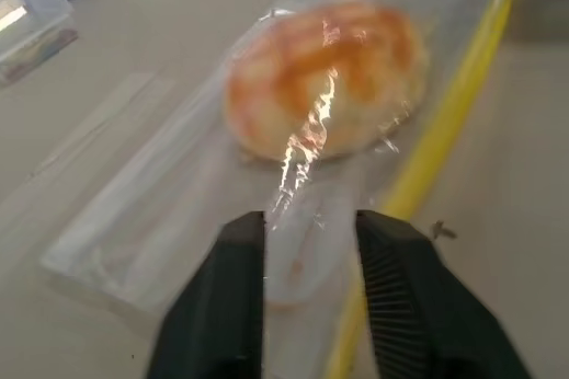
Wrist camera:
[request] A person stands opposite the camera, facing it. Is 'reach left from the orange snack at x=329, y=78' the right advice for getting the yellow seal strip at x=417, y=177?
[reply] yes
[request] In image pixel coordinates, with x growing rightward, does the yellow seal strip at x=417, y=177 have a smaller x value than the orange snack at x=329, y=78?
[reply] no
